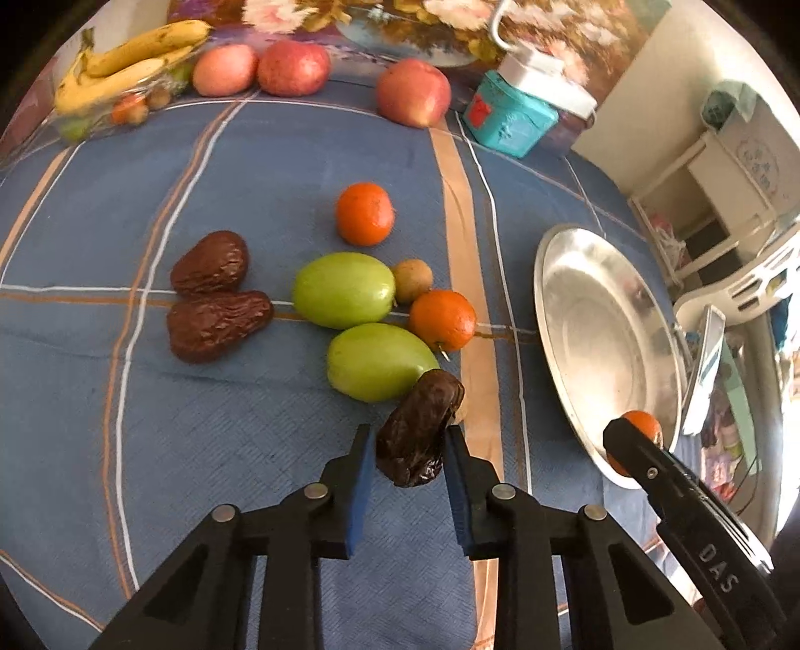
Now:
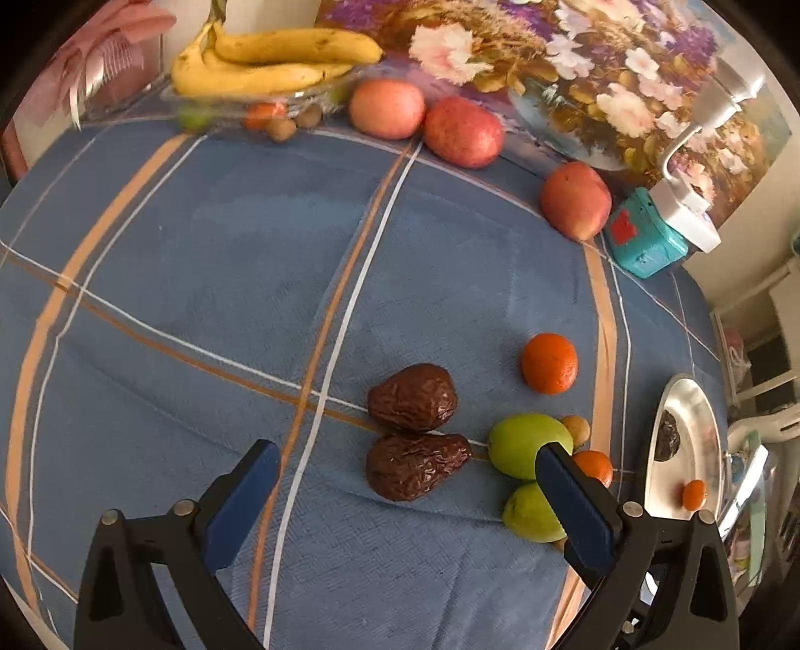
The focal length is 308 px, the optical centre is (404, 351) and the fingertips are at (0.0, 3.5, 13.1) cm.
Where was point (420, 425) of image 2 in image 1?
[209, 284]
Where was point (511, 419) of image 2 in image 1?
[310, 265]
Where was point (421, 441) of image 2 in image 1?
[210, 299]
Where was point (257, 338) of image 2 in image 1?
[105, 266]
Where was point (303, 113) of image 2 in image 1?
[151, 96]
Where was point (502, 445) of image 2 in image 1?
[305, 293]
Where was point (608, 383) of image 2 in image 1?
[468, 239]
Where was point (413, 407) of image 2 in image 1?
[200, 267]
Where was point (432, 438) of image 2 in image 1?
[223, 295]
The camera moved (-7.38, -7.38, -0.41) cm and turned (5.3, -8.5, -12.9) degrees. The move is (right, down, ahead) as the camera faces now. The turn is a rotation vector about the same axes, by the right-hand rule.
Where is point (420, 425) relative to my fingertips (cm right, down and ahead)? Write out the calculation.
In image 1: (209, 284)
Lens distortion: too large to triangulate
Depth ~ 14.4 cm
Right of the camera = (x - centre x) * depth / focal length = (420 - 404) * 14.4 / 308 = 0.7 cm
Down from the camera = (y - centre y) * depth / focal length = (425 - 351) * 14.4 / 308 = 3.5 cm
From the fingertips = (right, down, depth) - fingertips = (0.7, 3.5, 14.4) - (0.0, 3.5, 13.1) = (0.7, 0.0, 1.3) cm
If I closed now, would that point be between the fingertips? maybe
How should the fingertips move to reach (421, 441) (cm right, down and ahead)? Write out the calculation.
In image 1: (210, 299)
Lens distortion: too large to triangulate
Depth ~ 13.9 cm
Right of the camera = (x - centre x) * depth / focal length = (421 - 404) * 13.9 / 308 = 0.8 cm
Down from the camera = (y - centre y) * depth / focal length = (441 - 351) * 13.9 / 308 = 4.1 cm
From the fingertips = (right, down, depth) - fingertips = (0.8, 4.1, 13.9) - (0.0, 3.5, 13.1) = (0.8, 0.6, 0.8) cm
If I closed now, would that point be between the fingertips? maybe
